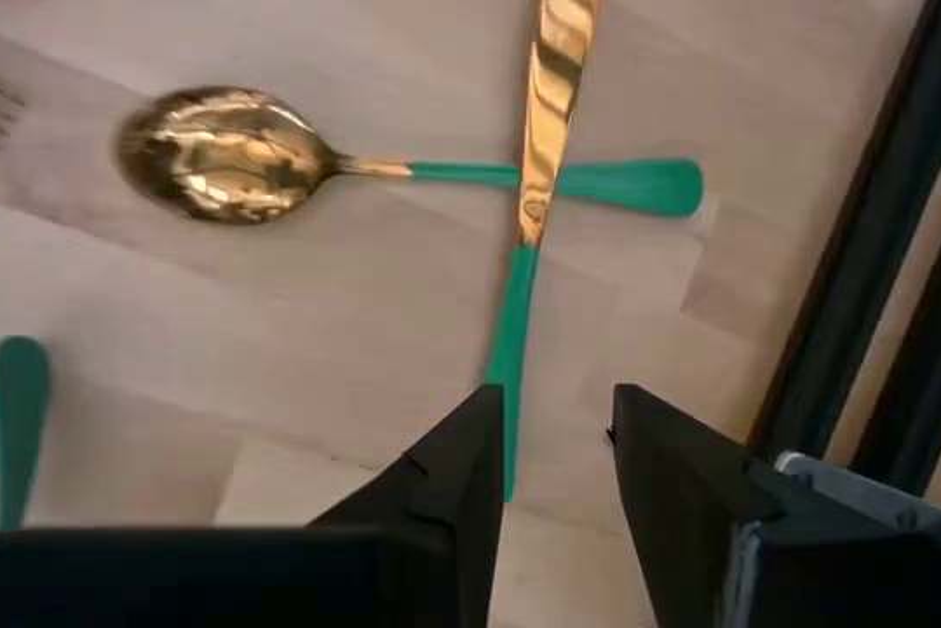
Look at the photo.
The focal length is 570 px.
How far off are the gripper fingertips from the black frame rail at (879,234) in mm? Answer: 191 millimetres
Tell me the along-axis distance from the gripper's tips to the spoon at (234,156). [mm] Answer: 92 millimetres
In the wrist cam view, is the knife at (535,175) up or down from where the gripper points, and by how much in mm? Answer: up 29 millimetres
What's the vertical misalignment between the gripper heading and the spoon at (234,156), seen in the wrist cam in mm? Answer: up 39 millimetres
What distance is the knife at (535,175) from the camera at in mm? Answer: 207 millimetres
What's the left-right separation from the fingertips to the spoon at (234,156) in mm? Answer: left 100 millimetres
